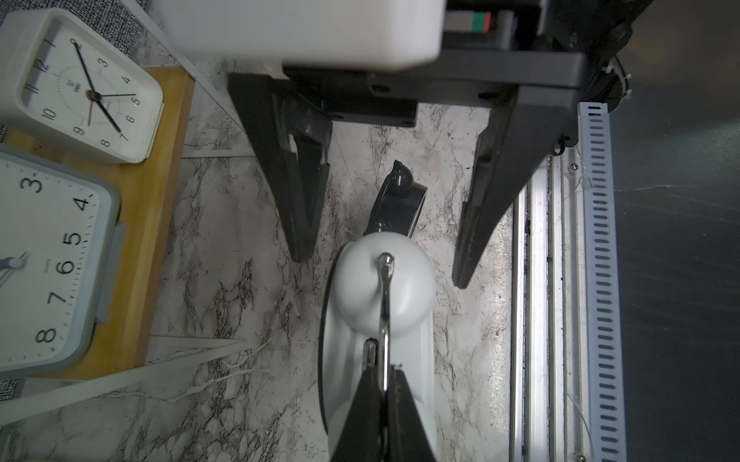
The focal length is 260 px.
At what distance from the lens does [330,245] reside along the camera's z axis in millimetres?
382

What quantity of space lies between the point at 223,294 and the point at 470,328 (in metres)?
0.352

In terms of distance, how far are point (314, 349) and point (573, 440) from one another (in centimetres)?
33.9

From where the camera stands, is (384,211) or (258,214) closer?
(384,211)

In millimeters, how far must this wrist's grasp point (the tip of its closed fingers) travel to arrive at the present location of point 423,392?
24

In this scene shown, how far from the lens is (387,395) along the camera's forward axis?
0.257 feet

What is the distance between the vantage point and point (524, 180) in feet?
0.305

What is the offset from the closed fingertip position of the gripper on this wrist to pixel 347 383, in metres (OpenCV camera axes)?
(-0.013, 0.008, 0.013)

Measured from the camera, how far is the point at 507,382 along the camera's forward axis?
0.333 meters

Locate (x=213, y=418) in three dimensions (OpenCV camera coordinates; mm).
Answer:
(-221, 230, 344)

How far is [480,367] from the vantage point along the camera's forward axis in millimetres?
339

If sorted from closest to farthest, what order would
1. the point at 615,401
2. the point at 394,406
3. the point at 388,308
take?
the point at 394,406, the point at 388,308, the point at 615,401

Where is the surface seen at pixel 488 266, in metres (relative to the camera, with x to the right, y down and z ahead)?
(0.154, 0.041, 0.362)

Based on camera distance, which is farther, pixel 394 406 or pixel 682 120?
pixel 682 120

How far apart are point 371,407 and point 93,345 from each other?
0.279 meters

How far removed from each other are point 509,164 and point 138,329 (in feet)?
0.982

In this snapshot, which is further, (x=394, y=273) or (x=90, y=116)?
(x=90, y=116)

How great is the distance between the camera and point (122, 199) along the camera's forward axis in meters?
0.239

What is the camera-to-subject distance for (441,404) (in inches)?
13.09

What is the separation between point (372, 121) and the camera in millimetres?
135

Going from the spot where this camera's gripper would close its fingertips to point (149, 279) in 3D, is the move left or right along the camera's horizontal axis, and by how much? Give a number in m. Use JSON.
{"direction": "left", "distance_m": 0.204}

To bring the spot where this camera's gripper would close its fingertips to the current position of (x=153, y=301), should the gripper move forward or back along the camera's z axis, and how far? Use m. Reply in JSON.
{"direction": "forward", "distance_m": 0.136}

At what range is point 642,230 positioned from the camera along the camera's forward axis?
357 mm

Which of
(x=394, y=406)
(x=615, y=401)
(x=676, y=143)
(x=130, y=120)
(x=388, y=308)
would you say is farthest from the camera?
(x=676, y=143)

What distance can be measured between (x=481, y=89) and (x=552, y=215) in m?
0.362

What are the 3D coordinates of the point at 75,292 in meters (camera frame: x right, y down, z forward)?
(-0.249, 0.044, 0.211)

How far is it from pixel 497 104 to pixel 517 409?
36.6cm
